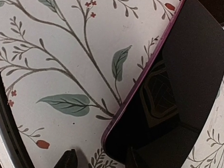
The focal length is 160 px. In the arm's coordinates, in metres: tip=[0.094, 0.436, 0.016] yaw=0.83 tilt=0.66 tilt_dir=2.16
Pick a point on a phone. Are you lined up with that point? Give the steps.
Phone: pixel (175, 88)
Where the gripper would land if lowered straight down: (97, 153)
Offset right in the picture ≈ 0.055 m
Offset up in the picture ≈ 0.042 m
Picture right, in the arm's axes = (cos(yaw), sin(yaw)) = (cos(0.83), sin(0.83)) = (0.675, 0.738)
Picture up, in the arm's axes = (-sin(yaw), cos(yaw)) = (-0.738, 0.675)
Move = offset right · picture right + offset up · picture up = 0.055 · (0.675, 0.738) + 0.042 · (-0.738, 0.675) = (0.006, 0.069) m
New position = tip + move = (0.094, 0.436) + (0.006, 0.069) = (0.100, 0.505) m
Length of the move = √(0.006² + 0.069²) = 0.069 m
Lined up (within 0.02 m)? 0.069 ≥ 0.02, so no
